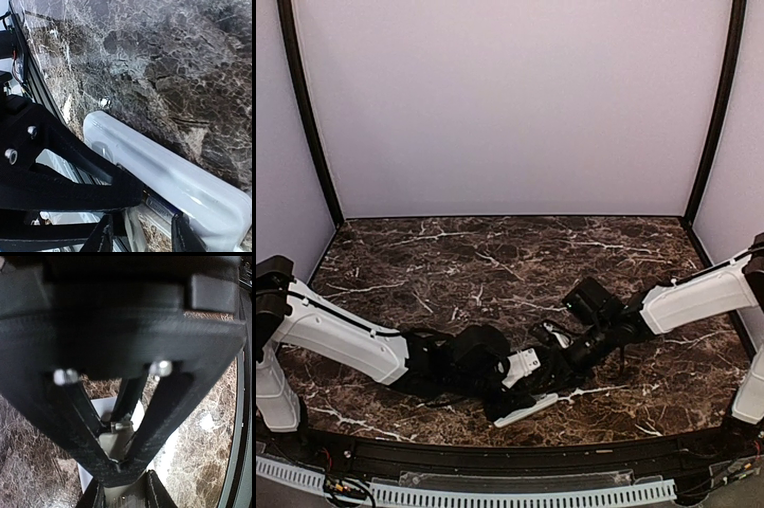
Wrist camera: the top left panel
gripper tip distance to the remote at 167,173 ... 0.027 metres
